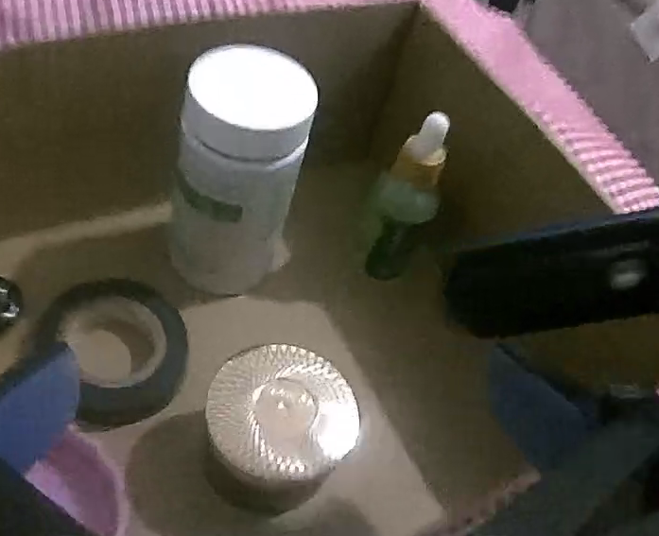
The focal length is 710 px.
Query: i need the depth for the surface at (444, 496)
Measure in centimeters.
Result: 29.3 centimeters
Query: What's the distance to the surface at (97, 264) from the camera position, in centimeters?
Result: 32.5 centimeters
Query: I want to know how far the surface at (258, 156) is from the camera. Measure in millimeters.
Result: 262 millimeters
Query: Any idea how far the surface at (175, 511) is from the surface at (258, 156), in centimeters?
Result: 14.3 centimeters
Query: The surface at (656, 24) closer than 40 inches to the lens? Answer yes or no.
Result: Yes
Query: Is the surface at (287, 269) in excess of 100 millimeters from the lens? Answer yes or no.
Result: Yes
